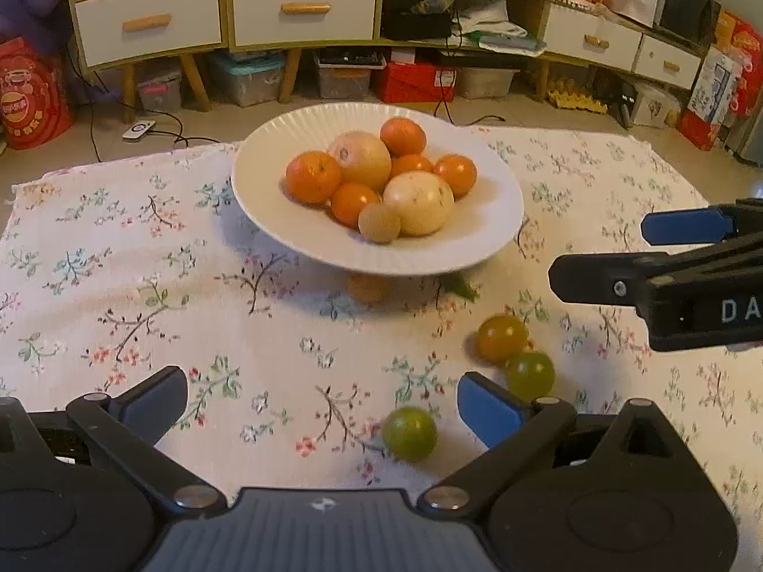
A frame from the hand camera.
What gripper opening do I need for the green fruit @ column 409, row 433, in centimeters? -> Best guess: 2.6 cm.
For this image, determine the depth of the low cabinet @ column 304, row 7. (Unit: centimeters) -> The low cabinet @ column 304, row 7 sits about 88.5 cm away.
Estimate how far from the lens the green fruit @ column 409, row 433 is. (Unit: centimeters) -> It's about 18.5 cm away.
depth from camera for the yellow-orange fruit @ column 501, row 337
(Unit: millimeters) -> It's roughly 226 mm from the lens.
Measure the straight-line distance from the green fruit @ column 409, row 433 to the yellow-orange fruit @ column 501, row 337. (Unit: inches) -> I get 3.3 in.
